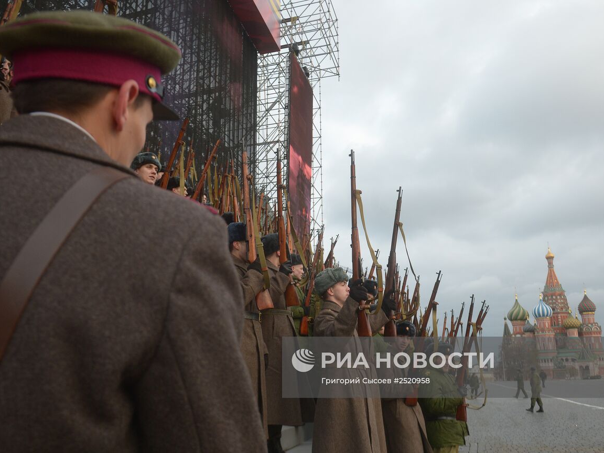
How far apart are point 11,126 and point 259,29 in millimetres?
17935

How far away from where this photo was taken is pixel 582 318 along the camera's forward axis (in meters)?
65.1

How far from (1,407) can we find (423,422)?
4403mm

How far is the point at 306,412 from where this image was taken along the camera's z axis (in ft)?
16.5

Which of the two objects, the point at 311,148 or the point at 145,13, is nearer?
the point at 145,13

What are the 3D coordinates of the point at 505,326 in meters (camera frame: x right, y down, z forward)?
(16.72, 8.26, 41.53)

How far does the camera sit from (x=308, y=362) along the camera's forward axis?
445 cm

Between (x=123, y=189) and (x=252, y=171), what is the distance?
16084mm

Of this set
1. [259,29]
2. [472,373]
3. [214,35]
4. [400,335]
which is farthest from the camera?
[259,29]

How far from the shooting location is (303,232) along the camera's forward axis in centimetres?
1052

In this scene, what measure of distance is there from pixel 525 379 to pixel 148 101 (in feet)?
71.9

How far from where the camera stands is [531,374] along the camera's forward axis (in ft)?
52.0

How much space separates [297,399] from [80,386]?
394 cm

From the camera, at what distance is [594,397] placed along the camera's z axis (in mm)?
23249

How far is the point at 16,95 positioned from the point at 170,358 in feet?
2.00

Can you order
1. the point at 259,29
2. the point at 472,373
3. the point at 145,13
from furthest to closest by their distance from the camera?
the point at 259,29
the point at 145,13
the point at 472,373

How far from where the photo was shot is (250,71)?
17.7 m

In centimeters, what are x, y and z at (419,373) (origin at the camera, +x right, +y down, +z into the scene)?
(109, 136, 465)

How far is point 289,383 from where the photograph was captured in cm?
450

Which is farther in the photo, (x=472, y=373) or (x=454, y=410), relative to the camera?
(x=472, y=373)

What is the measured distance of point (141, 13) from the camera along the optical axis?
34.6ft

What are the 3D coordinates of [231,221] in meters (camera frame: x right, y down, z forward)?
(-0.72, -0.05, 5.05)

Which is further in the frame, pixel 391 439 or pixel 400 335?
pixel 400 335
